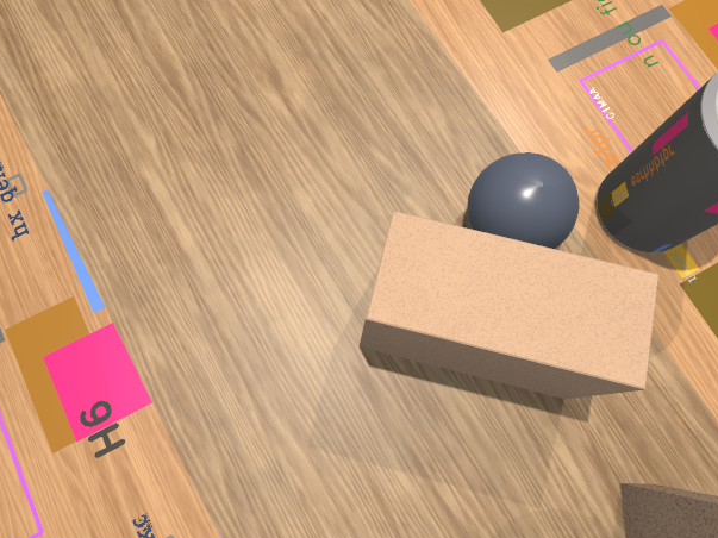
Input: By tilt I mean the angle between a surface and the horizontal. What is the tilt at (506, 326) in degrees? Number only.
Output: 0
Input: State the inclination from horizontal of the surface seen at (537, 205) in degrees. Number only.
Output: 22
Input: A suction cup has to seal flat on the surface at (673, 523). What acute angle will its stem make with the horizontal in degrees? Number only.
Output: 0
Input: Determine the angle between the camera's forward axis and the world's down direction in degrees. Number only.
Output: 16
